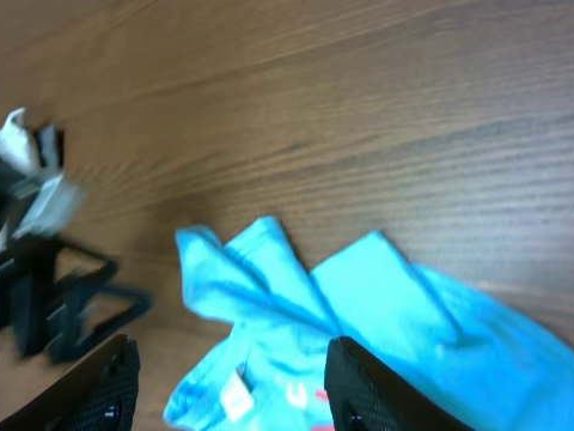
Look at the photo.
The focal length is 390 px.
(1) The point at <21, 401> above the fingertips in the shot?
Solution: No.
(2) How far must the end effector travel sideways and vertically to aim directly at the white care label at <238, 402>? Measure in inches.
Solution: Right 0.2 inches / down 8.9 inches.
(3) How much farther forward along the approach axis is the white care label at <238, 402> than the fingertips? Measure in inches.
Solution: 6.8 inches.
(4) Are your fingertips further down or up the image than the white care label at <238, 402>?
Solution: Up.
